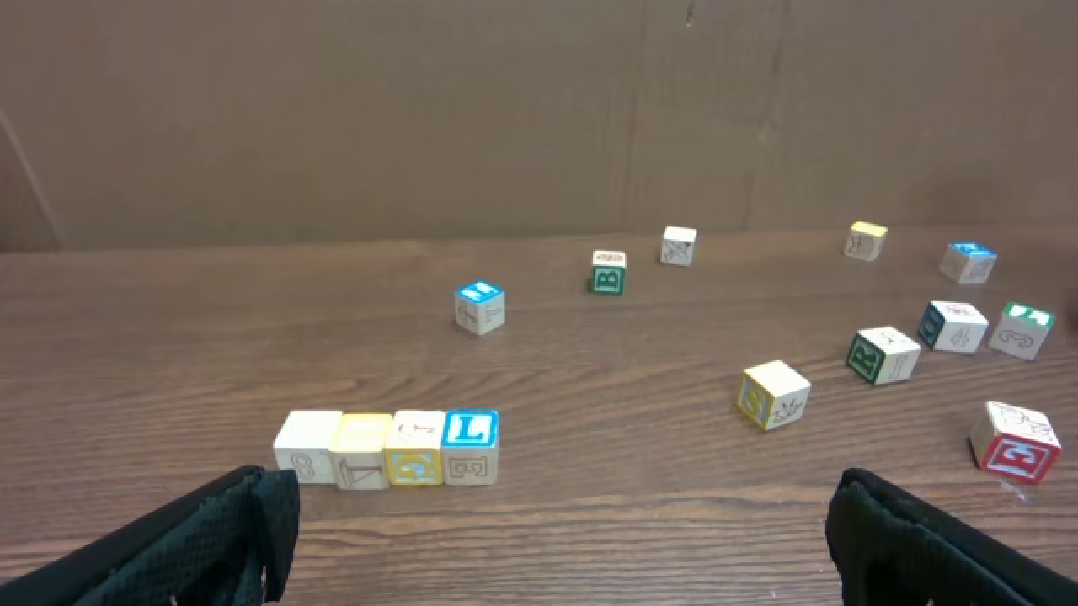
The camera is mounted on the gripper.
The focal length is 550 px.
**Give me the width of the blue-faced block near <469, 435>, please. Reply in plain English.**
From the image, the width of the blue-faced block near <469, 435> is estimated at 30 mm.

